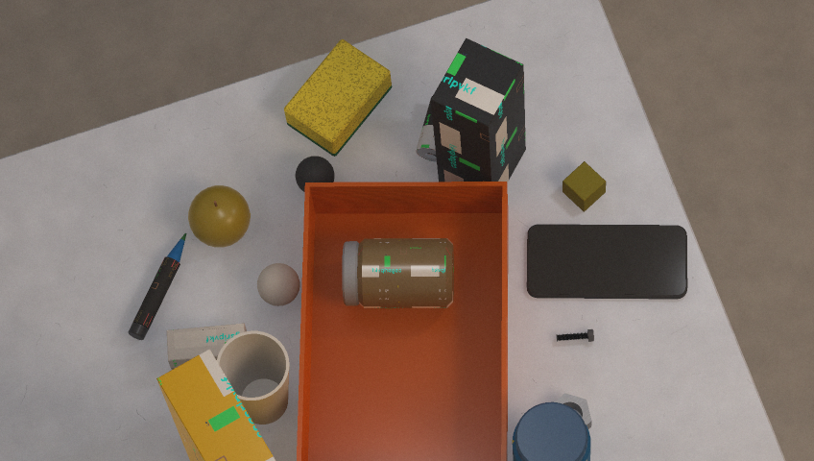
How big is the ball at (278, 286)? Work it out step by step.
Physical size ≈ 4.2 cm
Endpoints: (278, 263), (278, 305)
Apparent size = 305 - 263 = 42 px
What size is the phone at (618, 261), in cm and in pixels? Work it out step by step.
Physical size ≈ 15.9 cm
Endpoints: (527, 261), (686, 261)
Apparent size = 686 - 527 = 159 px
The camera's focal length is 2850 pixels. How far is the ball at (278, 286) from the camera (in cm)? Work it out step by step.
Depth = focal length · physical size / apparent size = 2850 · 4.2 / 42 = 285.0 cm
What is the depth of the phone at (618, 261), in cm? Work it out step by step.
Depth = focal length · physical size / apparent size = 2850 · 15.9 / 159 = 285.0 cm
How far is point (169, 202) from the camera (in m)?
2.907
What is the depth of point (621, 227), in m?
2.864
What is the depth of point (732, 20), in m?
3.628
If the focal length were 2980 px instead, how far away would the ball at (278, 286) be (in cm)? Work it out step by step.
Depth = focal length · physical size / apparent size = 2980 · 4.2 / 42 = 298.0 cm
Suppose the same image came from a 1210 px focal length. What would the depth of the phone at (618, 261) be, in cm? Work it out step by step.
Depth = focal length · physical size / apparent size = 1210 · 15.9 / 159 = 121.0 cm
